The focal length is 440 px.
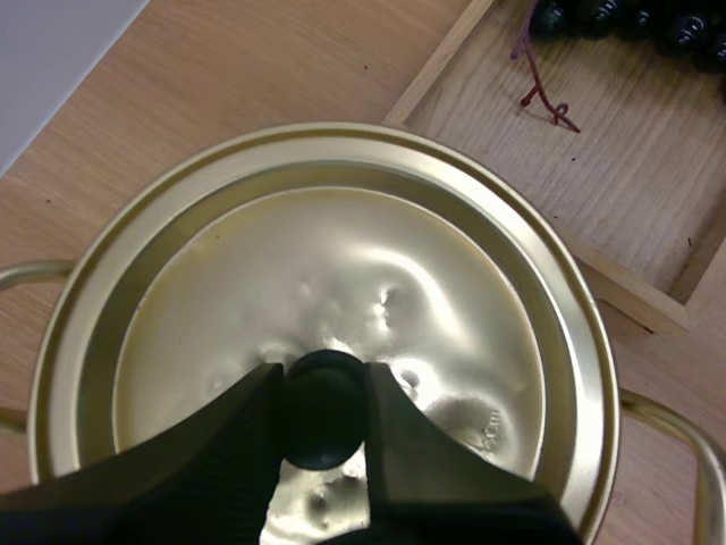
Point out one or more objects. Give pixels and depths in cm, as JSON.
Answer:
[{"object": "lid", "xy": [454, 308], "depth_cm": 14.0}]

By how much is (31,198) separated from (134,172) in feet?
0.17

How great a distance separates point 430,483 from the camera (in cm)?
6.1

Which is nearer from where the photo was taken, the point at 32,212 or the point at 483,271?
the point at 483,271

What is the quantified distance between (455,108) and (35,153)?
0.687 feet

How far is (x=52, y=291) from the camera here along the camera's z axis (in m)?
0.21

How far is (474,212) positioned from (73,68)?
0.22 m

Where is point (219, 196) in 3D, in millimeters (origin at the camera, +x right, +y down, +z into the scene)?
(-48, -24, 140)

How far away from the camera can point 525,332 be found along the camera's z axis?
13.9 cm

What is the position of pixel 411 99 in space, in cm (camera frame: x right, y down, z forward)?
(1.8, -7.8, 19.9)

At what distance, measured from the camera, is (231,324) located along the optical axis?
140 mm

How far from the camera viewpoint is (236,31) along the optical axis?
0.23m

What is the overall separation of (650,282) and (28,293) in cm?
29.2

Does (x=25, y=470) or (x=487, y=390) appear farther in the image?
(x=25, y=470)

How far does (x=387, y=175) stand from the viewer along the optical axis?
0.459 ft

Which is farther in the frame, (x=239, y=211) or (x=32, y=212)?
(x=32, y=212)

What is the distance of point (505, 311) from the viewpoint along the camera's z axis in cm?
14.0

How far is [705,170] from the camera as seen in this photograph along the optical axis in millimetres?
211
